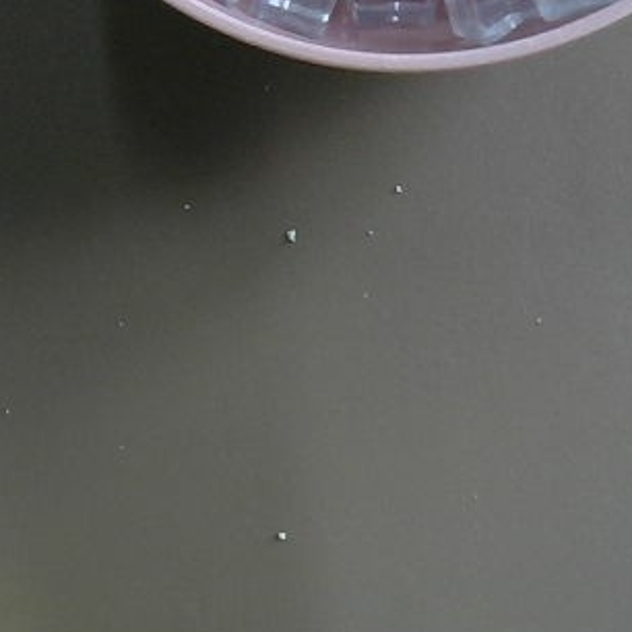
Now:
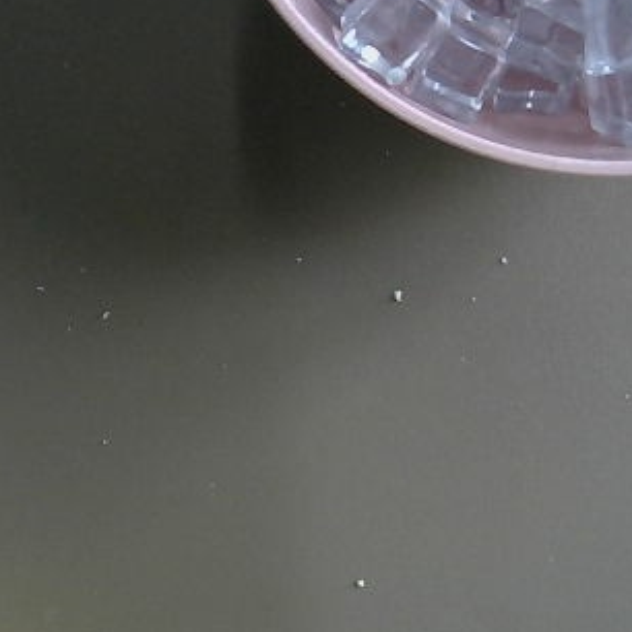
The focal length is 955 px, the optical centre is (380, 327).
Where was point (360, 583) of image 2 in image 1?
[281, 536]
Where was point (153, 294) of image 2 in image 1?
[42, 256]
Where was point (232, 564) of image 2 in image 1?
[149, 527]
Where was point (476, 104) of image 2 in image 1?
[323, 15]
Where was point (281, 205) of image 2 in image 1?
[163, 152]
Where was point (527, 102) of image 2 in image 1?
[393, 15]
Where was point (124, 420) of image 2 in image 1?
[26, 388]
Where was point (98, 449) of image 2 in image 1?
[1, 419]
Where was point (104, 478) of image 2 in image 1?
[11, 449]
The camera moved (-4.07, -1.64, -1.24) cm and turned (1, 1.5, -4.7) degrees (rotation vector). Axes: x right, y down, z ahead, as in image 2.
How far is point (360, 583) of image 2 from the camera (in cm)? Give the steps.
Same point in image 1: (281, 536)
Lens distortion: small
Without the rotation = (281, 536) rotated by (-1, -1.5, 4.7) degrees = (238, 544)
Parallax in x = 238 - 360 = -122 px
Pixels from centre = 238 - 380 = -142 px
Depth = (focal length × move right - pixels from centre × move ahead) / parallax = (955 × (-4.07) - (-142) × (-1.24)) / (-122) = (-3886.85 - 176.08) / (-122) = -4062.93 / (-122) = 33.3 cm
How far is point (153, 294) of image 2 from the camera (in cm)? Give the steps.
Same point in image 1: (42, 256)
Lens distortion: small
Without the rotation = (42, 256) rotated by (-1, -1.5, 4.7) degrees = (20, 243)
Parallax in x = 20 - 153 = -133 px
Pixels from centre = 20 - 380 = -360 px
Depth = (focal length × move right - pixels from centre × move ahead) / parallax = (955 × (-4.07) - (-360) × (-1.24)) / (-133) = (-3886.85 - 446.4) / (-133) = -4333.25 / (-133) = 32.6 cm
